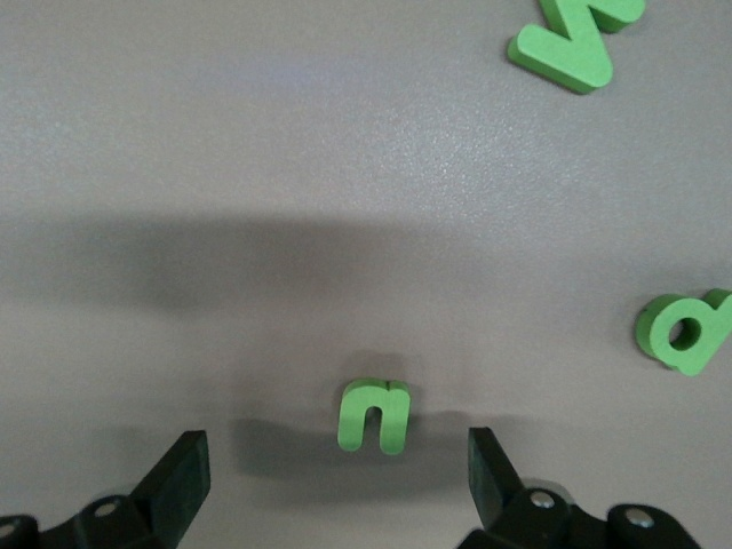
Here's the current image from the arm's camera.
fingertips to the small green foam letter at pixel (705, 319): right: 12.3 centimetres, up: 4.7 centimetres, back: 1.4 centimetres
